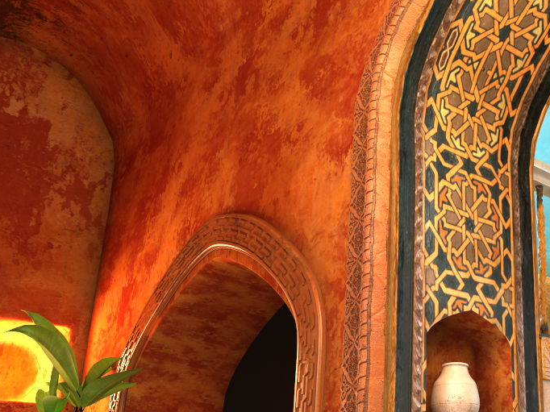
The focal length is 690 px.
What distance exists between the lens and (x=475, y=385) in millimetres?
3250

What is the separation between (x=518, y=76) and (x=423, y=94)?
0.69 meters

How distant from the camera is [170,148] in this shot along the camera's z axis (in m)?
6.22

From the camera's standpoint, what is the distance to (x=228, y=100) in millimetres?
5379

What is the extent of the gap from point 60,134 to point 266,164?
3447 millimetres

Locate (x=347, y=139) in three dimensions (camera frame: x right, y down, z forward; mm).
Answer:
(389, -358, 3768)

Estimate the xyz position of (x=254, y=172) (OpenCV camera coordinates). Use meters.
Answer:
(-0.13, -0.22, 4.68)

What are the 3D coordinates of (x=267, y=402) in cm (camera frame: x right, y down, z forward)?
(-4, 152, 535)

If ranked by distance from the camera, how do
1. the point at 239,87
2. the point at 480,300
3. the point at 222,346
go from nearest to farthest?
the point at 480,300 → the point at 239,87 → the point at 222,346

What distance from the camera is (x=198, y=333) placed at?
559 centimetres

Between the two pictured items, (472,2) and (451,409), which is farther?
(472,2)

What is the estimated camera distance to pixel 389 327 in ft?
10.1

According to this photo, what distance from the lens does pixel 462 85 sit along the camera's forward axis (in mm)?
3748

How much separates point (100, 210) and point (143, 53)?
5.39 ft

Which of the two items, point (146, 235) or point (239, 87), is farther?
point (146, 235)

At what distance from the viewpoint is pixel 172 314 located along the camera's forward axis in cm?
540

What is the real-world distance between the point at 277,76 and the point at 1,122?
3401mm

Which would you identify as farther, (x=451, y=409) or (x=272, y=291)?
(x=272, y=291)

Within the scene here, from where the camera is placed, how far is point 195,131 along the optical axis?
5.81 meters

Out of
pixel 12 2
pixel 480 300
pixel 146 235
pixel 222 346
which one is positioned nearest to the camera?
pixel 480 300

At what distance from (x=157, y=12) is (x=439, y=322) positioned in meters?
3.91

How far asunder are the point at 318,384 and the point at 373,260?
69 centimetres

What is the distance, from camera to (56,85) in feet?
24.5
